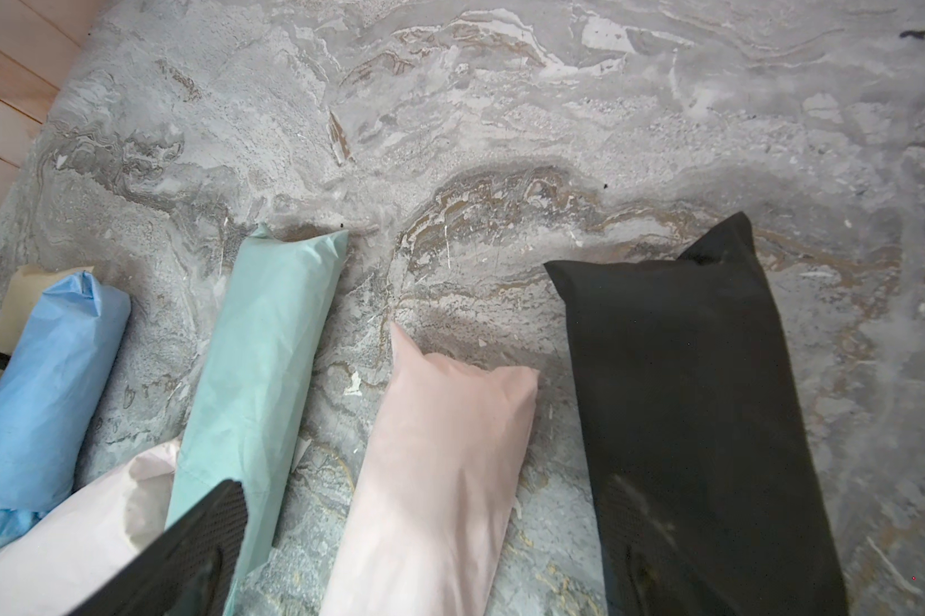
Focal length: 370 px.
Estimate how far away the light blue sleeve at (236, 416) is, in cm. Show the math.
Actual size ≈ 6.1 cm
Edges: (192, 405), (298, 432)
Apparent size = sqrt((298 - 192)^2 + (432 - 405)^2) = 109 px
Depth = focal length * actual size / apparent size = 370 * 6.1 / 109 = 20.7 cm
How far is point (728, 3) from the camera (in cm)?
20.7
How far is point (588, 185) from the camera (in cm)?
20.7
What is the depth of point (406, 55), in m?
0.288
